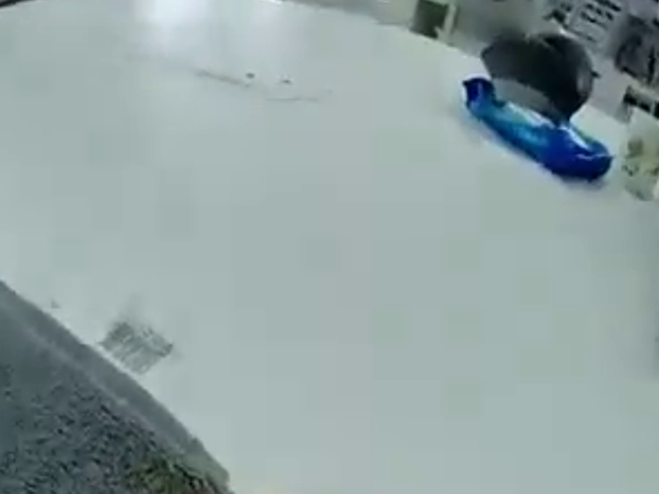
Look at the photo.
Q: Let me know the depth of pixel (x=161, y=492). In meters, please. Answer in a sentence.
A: The depth of pixel (x=161, y=492) is 0.106 m.
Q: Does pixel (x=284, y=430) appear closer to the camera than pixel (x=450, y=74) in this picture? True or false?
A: True.
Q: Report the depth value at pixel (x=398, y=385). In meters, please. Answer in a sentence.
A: From where the picture was taken, pixel (x=398, y=385) is about 0.171 m away.
